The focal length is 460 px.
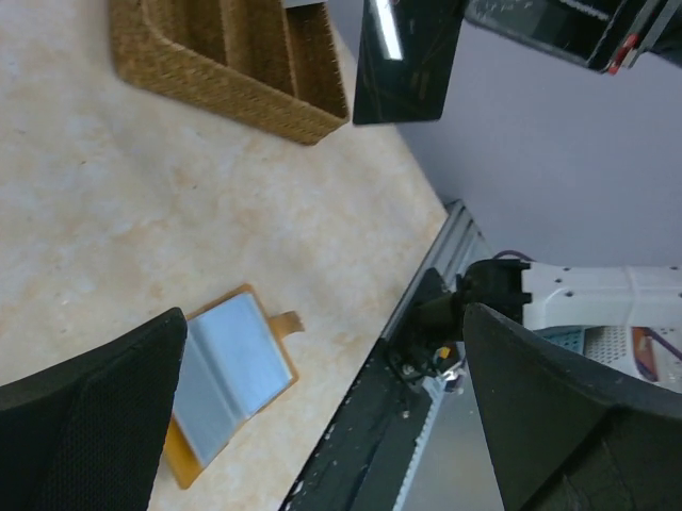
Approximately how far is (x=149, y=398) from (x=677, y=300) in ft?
1.675

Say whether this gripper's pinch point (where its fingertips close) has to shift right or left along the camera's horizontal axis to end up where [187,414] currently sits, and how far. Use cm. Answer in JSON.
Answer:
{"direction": "left", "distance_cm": 11.0}

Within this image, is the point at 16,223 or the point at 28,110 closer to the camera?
the point at 16,223

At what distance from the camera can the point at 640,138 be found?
684 millimetres

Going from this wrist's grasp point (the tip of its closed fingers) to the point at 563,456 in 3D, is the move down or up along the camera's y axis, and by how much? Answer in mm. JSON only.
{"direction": "down", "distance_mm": 18}

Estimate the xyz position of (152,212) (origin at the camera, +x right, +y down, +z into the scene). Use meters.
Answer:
(-0.161, -0.037, 0.387)

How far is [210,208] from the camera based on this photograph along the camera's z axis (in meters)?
0.433

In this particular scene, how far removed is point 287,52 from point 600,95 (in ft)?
1.543

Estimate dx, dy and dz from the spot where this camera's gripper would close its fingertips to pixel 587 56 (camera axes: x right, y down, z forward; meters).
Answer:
(0.136, -0.126, 0.099)

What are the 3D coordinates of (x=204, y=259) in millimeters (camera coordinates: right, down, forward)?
(-123, 3, 410)

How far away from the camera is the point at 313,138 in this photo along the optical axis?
0.552 m

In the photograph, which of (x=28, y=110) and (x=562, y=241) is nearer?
(x=28, y=110)

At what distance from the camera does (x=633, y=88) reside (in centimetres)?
65.5

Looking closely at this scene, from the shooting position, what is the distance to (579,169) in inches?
29.21

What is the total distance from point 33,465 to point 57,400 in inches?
0.41

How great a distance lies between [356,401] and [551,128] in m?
0.527

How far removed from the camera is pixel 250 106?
0.471 metres

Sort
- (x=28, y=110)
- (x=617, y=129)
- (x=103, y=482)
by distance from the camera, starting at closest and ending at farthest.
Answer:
(x=103, y=482) < (x=28, y=110) < (x=617, y=129)

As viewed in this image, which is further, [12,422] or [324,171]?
[324,171]

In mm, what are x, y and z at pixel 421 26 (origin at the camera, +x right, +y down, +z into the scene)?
(39, -113, 227)

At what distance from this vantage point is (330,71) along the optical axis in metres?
0.570

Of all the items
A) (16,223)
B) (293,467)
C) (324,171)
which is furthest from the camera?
(324,171)

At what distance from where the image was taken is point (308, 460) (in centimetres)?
43.2

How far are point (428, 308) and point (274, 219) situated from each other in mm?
234

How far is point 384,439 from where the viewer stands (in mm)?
503

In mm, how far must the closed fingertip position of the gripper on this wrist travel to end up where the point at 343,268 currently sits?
402

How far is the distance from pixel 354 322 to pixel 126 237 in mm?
272
